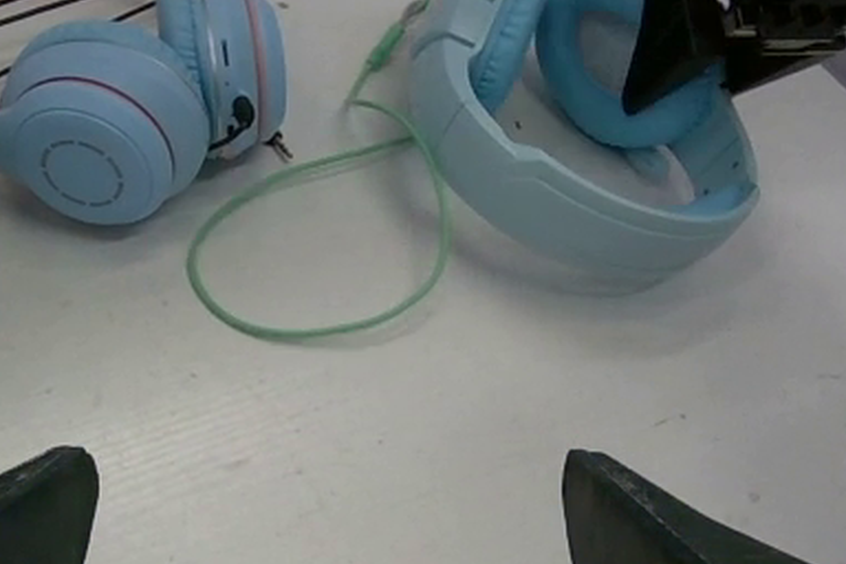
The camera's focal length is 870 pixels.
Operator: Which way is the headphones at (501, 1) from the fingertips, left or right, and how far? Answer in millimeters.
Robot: right 75
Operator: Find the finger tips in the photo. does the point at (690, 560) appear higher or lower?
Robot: lower
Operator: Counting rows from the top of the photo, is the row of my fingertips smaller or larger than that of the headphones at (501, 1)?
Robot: larger
